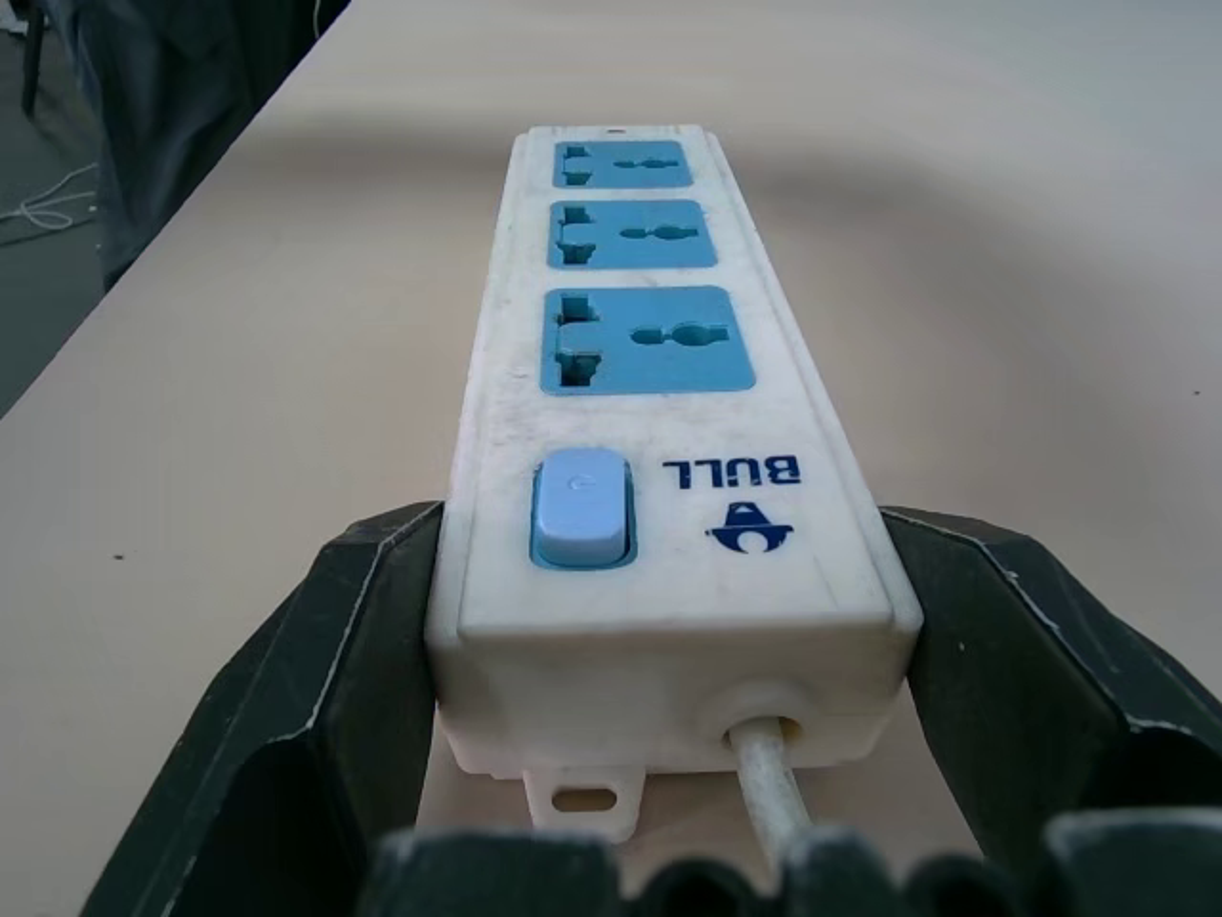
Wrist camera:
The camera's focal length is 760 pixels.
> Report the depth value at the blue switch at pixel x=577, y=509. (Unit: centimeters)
Around 8.6 centimeters.
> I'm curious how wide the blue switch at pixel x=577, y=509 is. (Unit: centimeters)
Approximately 1.2 centimeters.
